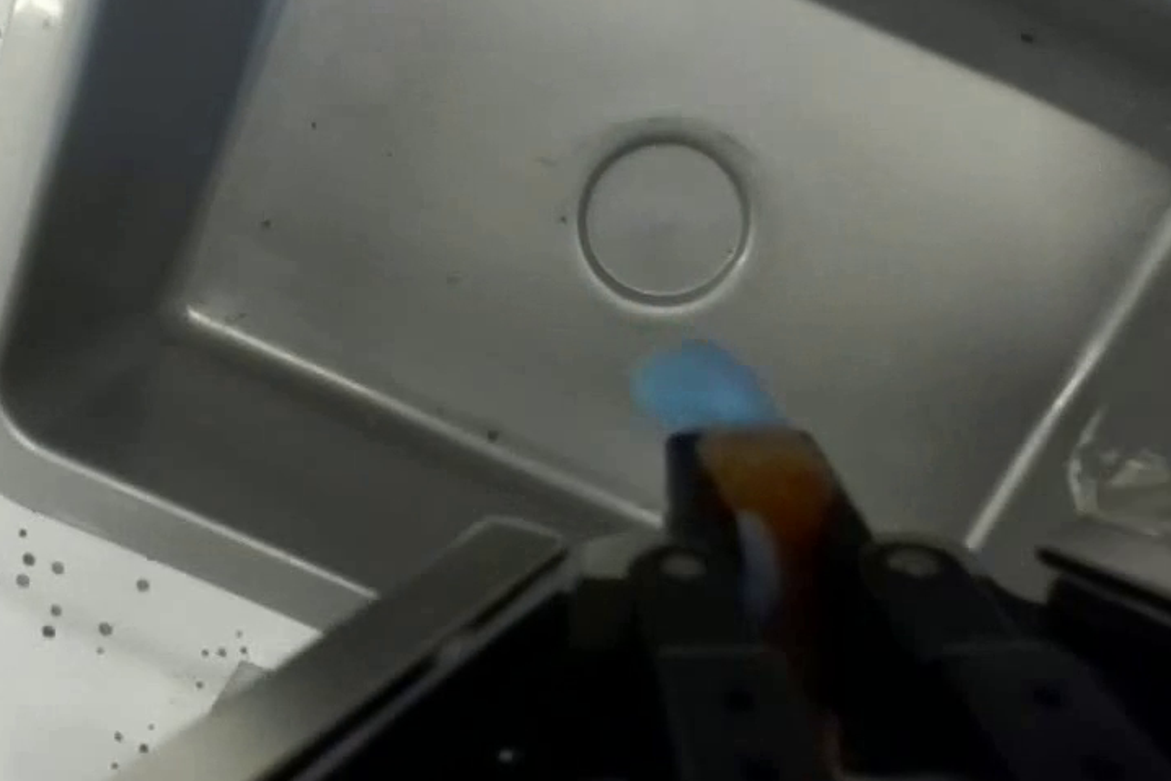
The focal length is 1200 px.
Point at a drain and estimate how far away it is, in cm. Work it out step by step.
Position in the image: (662, 204)
Edge pixels: (617, 290), (708, 153)
Size in the image = sqrt((708 - 617)**2 + (290 - 153)**2) = 164 px
Real size ~ 3.9 cm
Depth = focal length * real size / size in the image = 1200 * 3.9 / 164 = 28.5 cm
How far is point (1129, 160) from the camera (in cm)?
26.4
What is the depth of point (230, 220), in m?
0.295
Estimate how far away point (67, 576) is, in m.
0.253
